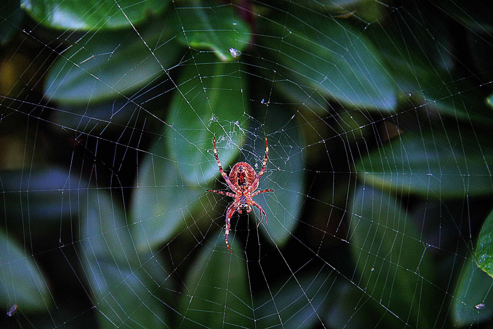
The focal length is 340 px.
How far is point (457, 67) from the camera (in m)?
0.058
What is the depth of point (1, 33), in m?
0.055
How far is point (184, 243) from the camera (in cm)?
6.6
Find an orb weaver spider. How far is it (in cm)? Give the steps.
Location: (242, 188)
Edge pixels: (230, 252), (265, 136)
Size in the image = sqrt((265 - 230)^2 + (252 - 136)^2) = 121 px
Real size ≈ 3.4 cm
Distance from the camera = focal length * real size / size in the image = 340 * 3.4 / 121 = 9.6 cm
